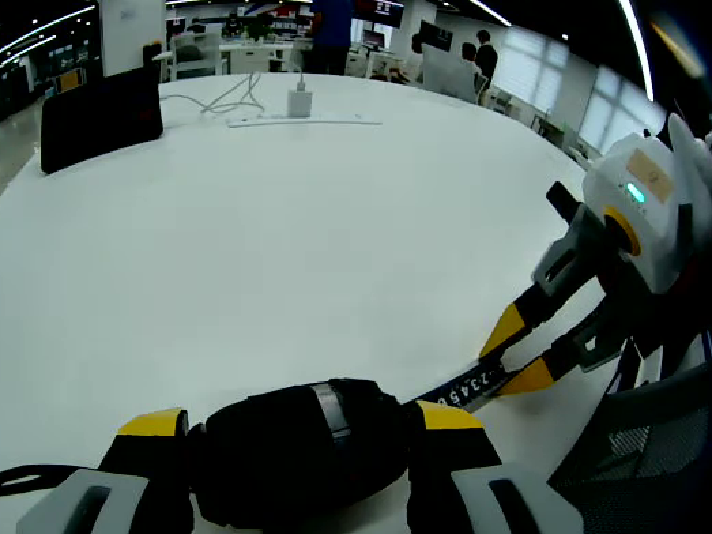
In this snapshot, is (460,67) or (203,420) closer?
(203,420)

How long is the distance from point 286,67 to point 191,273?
10.148ft

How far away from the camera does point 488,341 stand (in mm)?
199

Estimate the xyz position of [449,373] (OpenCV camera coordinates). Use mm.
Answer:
(68, 74, 187)

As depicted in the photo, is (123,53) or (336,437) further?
(123,53)

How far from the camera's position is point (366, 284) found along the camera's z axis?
22.7cm

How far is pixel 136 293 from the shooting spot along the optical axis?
6.63 inches

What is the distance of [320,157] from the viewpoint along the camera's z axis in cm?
36.4

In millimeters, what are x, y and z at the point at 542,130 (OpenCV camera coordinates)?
(2915, -2014, 3370)

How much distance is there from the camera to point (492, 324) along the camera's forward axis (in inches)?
8.93

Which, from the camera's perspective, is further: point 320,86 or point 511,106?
point 511,106

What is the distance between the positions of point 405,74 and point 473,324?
290.1 cm

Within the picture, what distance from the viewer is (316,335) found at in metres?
0.186

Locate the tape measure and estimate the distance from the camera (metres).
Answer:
[467, 387], 0.175 metres

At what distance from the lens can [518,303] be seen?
0.605 feet

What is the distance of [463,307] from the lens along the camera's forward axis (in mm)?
233

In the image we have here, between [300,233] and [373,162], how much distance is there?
0.193m

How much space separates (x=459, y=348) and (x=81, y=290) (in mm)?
302
